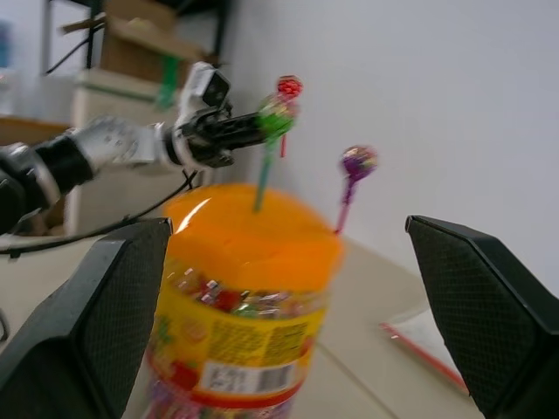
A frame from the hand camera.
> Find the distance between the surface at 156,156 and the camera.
16.4 inches.
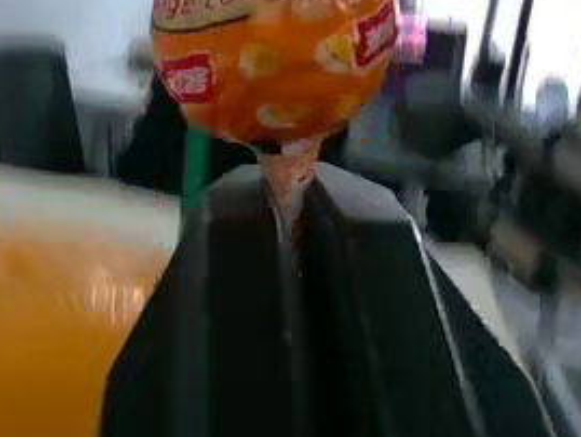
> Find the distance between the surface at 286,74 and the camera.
3.3 inches.
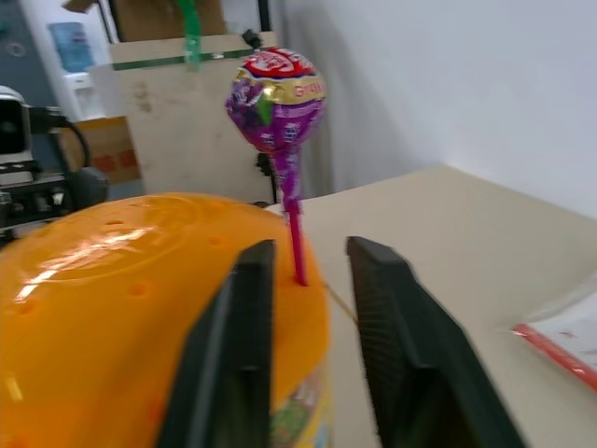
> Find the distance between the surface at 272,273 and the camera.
3.1 inches.
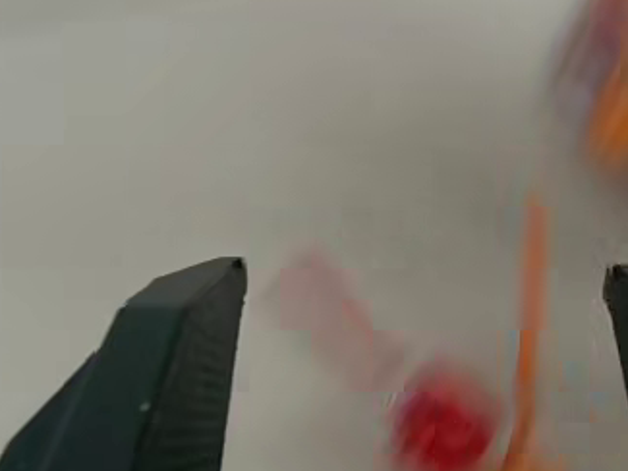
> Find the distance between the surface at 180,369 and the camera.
2.9 inches.
